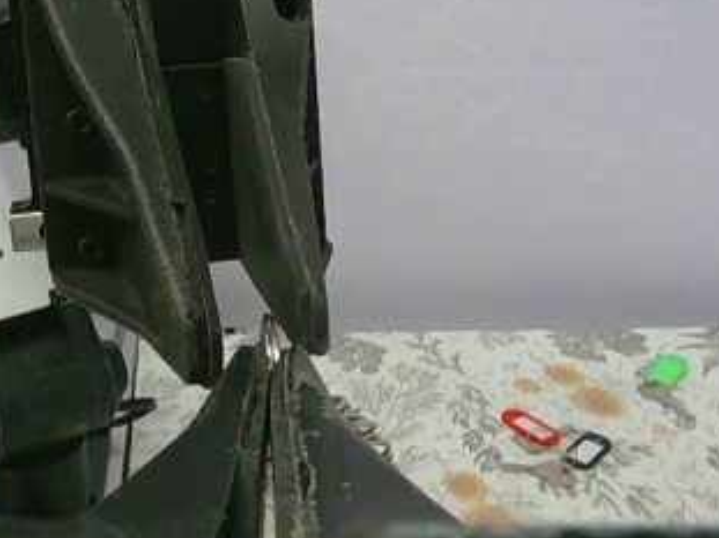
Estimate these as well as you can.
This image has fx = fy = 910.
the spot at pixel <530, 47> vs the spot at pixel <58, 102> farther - The spot at pixel <530, 47>.
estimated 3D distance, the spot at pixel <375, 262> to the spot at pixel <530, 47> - 23.4 centimetres.
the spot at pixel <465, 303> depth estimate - 88.3 centimetres.
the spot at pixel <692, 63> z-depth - 80.9 centimetres.
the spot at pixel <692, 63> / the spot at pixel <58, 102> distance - 72.0 centimetres.
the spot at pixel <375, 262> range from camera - 84.8 centimetres.
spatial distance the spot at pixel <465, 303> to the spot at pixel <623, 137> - 20.9 centimetres.
